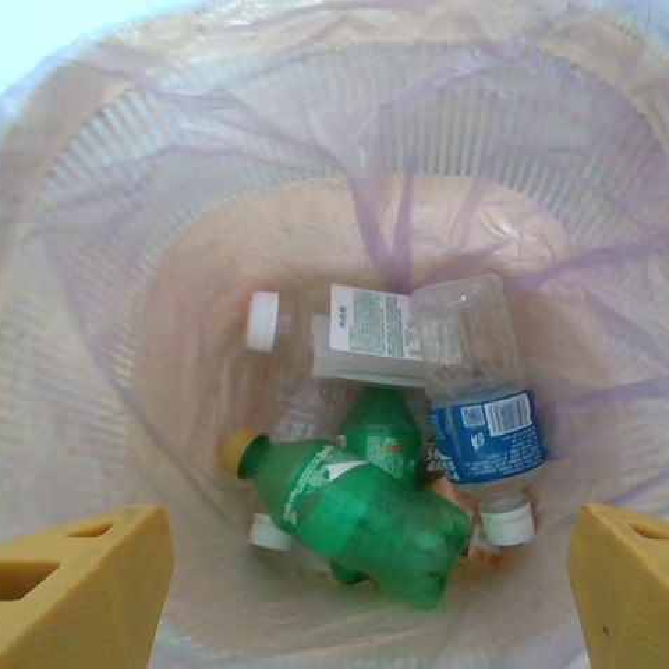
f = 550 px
Compared with the green bottle @ x=356, y=523, the bin @ x=63, y=279 sits to the left in the photo.
the bin @ x=63, y=279 is the destination; in depth from the camera, the green bottle @ x=356, y=523 goes closer
In image terms, the vertical direction the bin @ x=63, y=279 must move to reach the green bottle @ x=356, y=523 is down.
